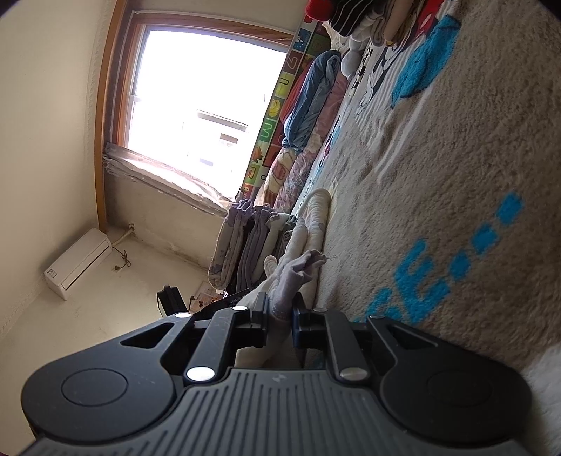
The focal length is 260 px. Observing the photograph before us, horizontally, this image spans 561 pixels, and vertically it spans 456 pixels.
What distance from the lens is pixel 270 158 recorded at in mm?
1816

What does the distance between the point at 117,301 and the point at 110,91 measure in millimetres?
1920

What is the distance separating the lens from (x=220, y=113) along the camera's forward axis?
1839 millimetres

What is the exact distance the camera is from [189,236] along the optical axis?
2473mm

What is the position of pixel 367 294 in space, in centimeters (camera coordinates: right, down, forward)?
(4.6, 2.9, 12.6)

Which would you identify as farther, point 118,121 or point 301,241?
point 118,121

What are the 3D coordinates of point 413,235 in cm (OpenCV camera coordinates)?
(5.8, -0.1, 10.0)

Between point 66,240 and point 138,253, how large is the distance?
2.742ft

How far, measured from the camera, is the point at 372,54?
0.452 metres

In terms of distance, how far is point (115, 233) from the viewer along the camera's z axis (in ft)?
8.464

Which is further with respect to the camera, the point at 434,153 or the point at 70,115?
the point at 70,115

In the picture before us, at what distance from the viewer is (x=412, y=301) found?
8.6cm

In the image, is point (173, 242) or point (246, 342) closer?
point (246, 342)

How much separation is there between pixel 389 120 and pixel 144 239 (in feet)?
9.601

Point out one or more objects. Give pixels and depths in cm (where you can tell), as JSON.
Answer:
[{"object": "garment", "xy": [298, 274], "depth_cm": 11.8}, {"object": "bright window", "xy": [210, 98]}]

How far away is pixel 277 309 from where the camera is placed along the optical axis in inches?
4.34

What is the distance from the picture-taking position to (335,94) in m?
1.064

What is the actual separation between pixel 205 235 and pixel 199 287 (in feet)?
1.684
